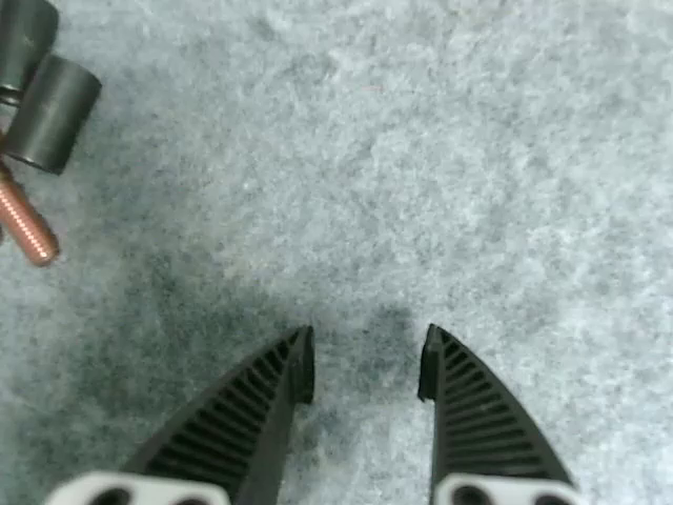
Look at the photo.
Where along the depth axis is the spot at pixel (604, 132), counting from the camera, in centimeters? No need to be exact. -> It's 14 centimeters away.
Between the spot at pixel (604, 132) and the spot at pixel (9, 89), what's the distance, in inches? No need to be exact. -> I get 7 inches.
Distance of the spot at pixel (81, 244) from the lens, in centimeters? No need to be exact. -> About 14 centimeters from the camera.
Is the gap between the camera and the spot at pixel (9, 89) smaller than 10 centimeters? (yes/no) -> No
